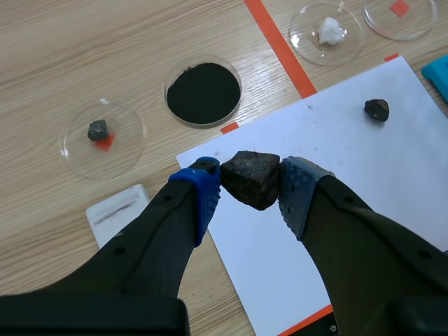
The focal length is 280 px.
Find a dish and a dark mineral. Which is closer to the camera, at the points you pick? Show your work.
Dish: at (170, 79), depth ≈ 32.4 cm
Dark mineral: at (250, 175), depth ≈ 13.5 cm
Depths: 13.5 < 32.4
Closer: dark mineral
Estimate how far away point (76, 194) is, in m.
0.291
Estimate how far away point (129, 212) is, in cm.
27.2
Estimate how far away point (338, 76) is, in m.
0.326
